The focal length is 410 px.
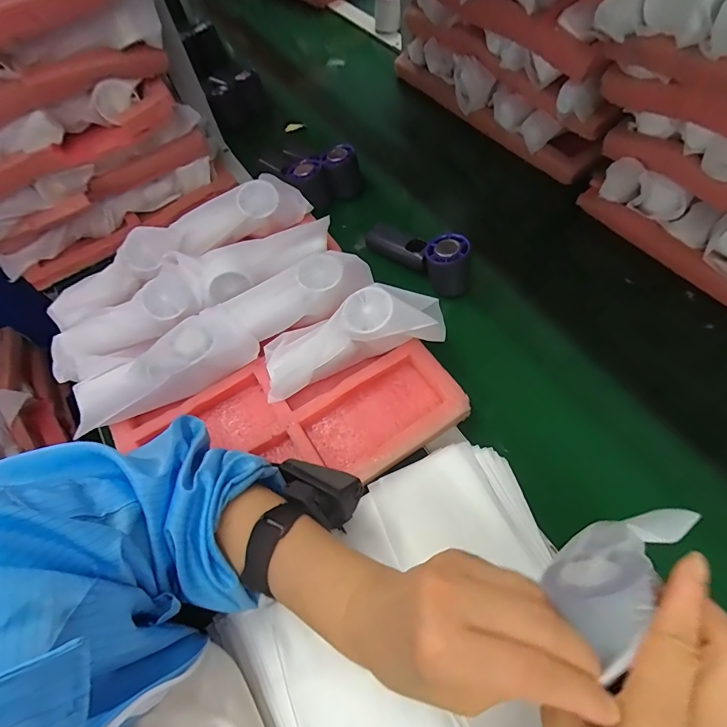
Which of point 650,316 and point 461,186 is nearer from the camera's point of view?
point 650,316

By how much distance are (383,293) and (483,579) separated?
0.962 ft

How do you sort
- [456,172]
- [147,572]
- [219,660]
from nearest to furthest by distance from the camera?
[147,572]
[219,660]
[456,172]

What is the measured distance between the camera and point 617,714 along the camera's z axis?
0.17 meters

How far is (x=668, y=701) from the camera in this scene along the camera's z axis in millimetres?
167

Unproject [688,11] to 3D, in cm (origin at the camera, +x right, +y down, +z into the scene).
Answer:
(28.7, -31.0, 36.3)

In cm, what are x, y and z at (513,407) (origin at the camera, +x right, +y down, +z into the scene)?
(28.1, 8.3, 76.4)

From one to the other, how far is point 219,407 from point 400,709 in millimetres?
324

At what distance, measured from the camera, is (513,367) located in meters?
0.77

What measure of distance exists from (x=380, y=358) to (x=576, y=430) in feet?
1.49

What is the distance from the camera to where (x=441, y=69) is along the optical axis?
74.0cm

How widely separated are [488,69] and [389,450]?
25.20 inches

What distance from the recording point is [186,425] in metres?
0.36

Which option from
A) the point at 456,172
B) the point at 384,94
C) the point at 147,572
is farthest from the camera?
the point at 384,94

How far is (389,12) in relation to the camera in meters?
0.91

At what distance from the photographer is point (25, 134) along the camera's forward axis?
1.590 feet

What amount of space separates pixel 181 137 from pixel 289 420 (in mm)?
462

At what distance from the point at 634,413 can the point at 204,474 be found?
2.202 feet

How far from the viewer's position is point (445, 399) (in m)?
0.42

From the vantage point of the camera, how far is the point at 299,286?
18.26 inches

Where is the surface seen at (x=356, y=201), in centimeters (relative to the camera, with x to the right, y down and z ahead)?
(-1.2, -27.0, 69.0)

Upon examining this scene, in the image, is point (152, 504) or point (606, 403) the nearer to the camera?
point (152, 504)

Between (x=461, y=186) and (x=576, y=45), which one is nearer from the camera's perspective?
(x=576, y=45)
